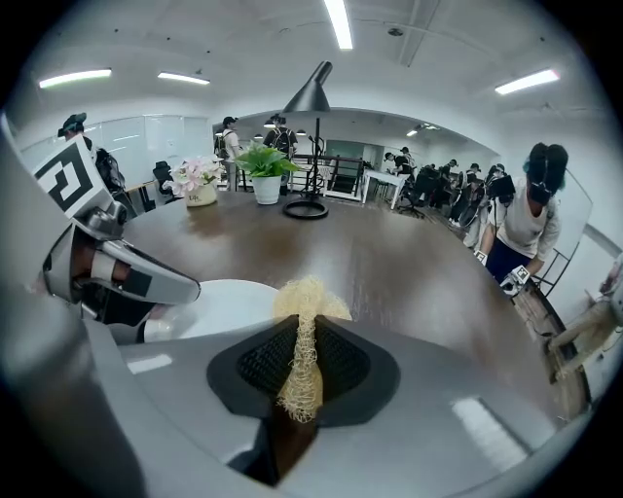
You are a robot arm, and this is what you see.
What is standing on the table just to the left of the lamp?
A green plant in a white pot.
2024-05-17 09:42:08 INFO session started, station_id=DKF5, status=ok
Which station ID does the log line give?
DKF5
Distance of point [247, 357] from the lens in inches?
2.1 in, roughly.
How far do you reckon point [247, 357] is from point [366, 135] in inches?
That's roughly 188.8 in.
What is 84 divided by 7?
12
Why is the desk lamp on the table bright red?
It isn't red; the lamp is black.
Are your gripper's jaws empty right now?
No, they're holding something.
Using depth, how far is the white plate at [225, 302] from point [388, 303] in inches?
About 8.0 in apart.
